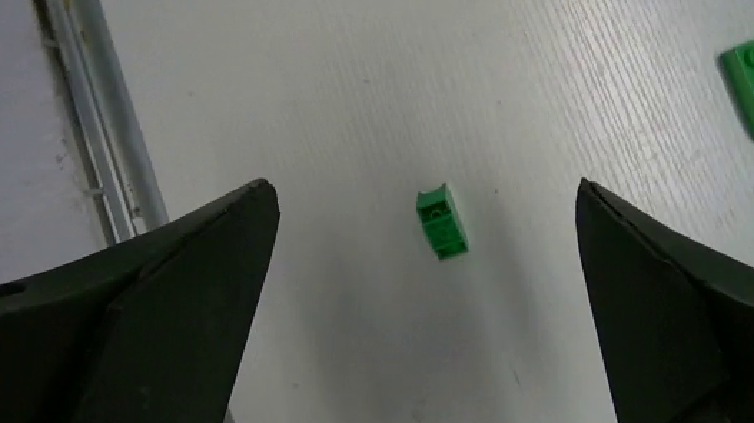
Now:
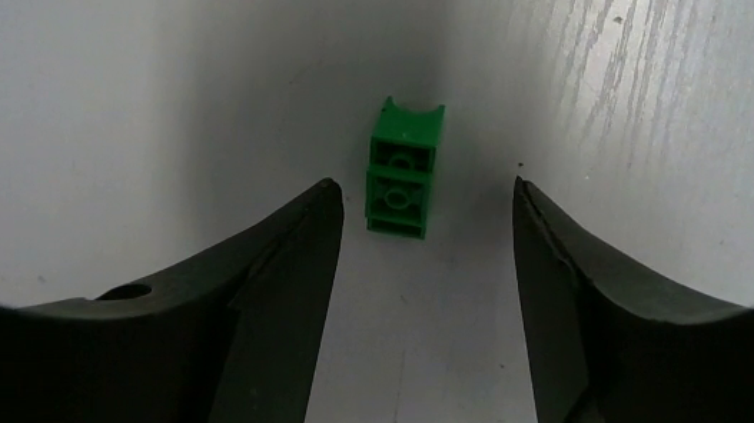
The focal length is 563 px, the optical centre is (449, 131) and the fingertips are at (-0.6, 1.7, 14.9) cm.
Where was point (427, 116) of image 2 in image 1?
[438, 190]
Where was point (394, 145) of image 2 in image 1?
[428, 207]
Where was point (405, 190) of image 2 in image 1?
[444, 226]
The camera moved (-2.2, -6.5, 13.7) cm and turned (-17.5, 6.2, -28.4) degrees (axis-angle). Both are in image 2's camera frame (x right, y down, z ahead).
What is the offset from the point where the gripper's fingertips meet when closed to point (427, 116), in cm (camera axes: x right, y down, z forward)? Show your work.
Same point in image 1: (438, 190)
Lens distortion: small
Corrected for the turn = (438, 190) rotated by (17.5, -6.2, 28.4) degrees = (393, -5)
Shift in y = -5 - 116 = -121 px
Pixels from centre = -5 - 131 = -136 px
Depth = (focal length × move down - pixels from centre × move ahead) / shift = (563 × (-6.5) - (-136) × 13.7) / (-121) = (-3659.5 - (-1863.2)) / (-121) = -1796.3 / (-121) = 14.8 cm
Right of the camera = (x - centre x) × depth / focal length = (427 - 449) × 14.8 / 563 = -0.6 cm
Down from the camera = (y - centre y) × depth / focal length = (116 - 131) × 14.8 / 563 = -0.4 cm
Offset = (right, down, depth) - fingertips = (-0.6, -0.4, 14.8) - (-0.6, 1.7, 14.9) = (0.0, -2.1, -0.1) cm
Is that point where the fingertips would close? no
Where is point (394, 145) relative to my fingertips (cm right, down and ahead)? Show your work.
Same point in image 1: (428, 207)
Lens distortion: small
Corrected for the turn = (428, 207) rotated by (17.5, -6.2, 28.4) degrees = (376, 5)
Shift in y = 5 - 145 = -140 px
Pixels from centre = 5 - 131 = -126 px
Depth = (focal length × move down - pixels from centre × move ahead) / shift = (563 × (-6.5) - (-126) × 13.7) / (-140) = (-3659.5 - (-1726.2)) / (-140) = -1933.3 / (-140) = 13.8 cm
Right of the camera = (x - centre x) × depth / focal length = (394 - 449) × 13.8 / 563 = -1.3 cm
Down from the camera = (y - centre y) × depth / focal length = (145 - 131) × 13.8 / 563 = 0.3 cm
Offset = (right, down, depth) - fingertips = (-1.3, 0.3, 13.8) - (-0.6, 1.7, 14.9) = (-0.7, -1.4, -1.1) cm
Is that point where the fingertips would close? maybe
